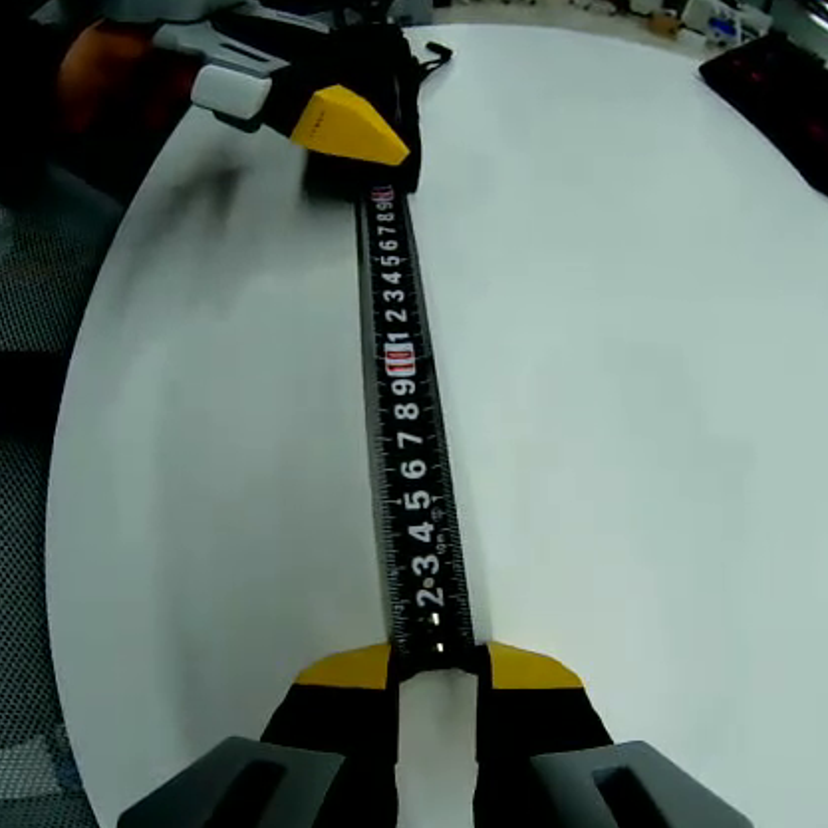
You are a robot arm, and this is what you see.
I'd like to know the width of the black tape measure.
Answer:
2.3 cm.
